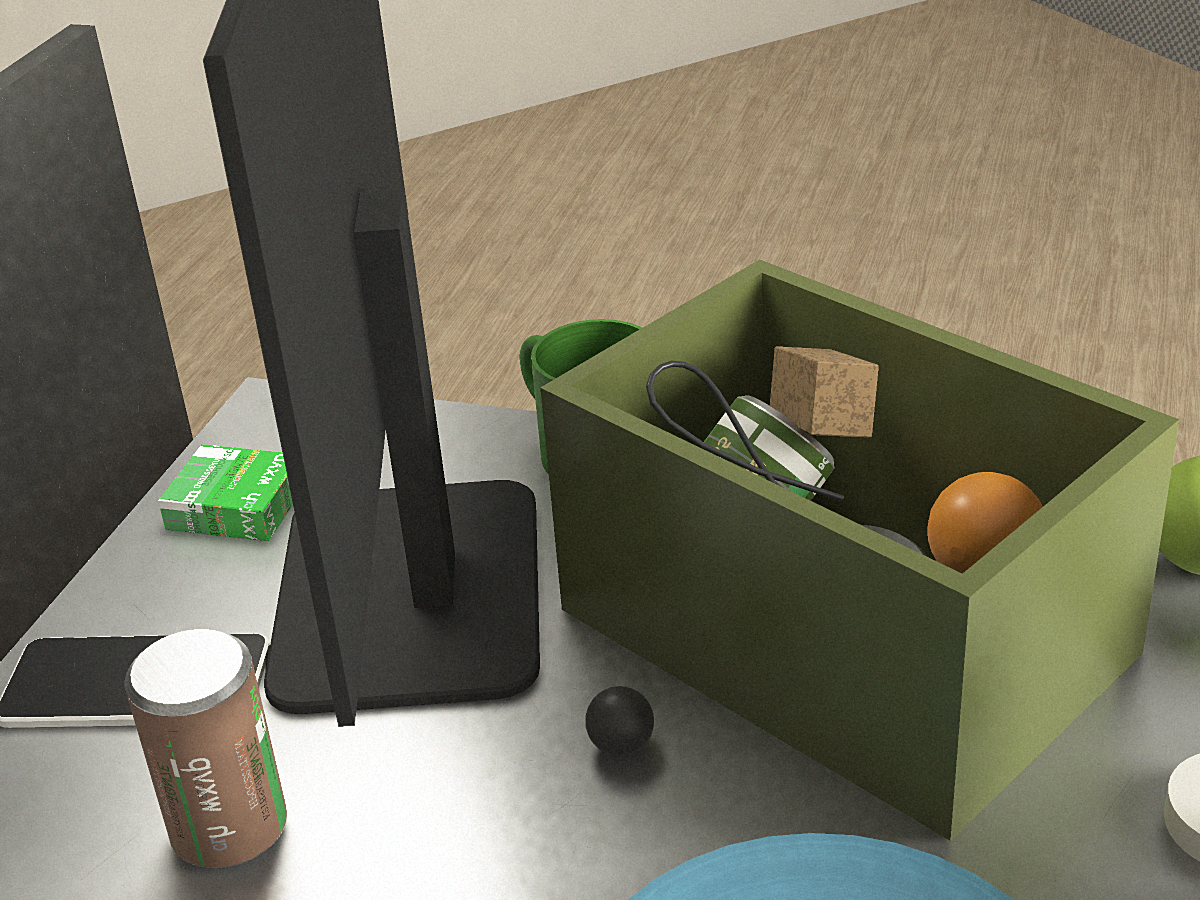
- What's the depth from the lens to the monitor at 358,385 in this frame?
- 92.8 cm
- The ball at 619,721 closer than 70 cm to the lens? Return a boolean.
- false
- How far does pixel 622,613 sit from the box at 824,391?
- 18.8 cm
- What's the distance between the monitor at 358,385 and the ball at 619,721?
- 23.9 cm
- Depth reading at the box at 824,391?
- 99.3 cm
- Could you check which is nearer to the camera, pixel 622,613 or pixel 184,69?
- pixel 622,613
